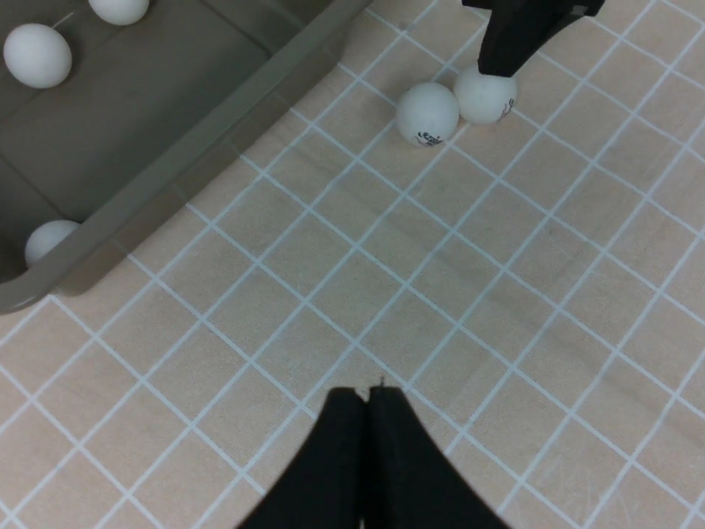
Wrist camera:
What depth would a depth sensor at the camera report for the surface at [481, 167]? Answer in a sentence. The surface at [481, 167] appears at a camera distance of 42.1 centimetres.
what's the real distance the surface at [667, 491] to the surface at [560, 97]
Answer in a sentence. Taking depth into account, the surface at [667, 491] and the surface at [560, 97] are 24.9 centimetres apart.
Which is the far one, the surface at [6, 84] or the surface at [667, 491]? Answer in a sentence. Given the surface at [6, 84] and the surface at [667, 491], the farther one from the lens is the surface at [6, 84].
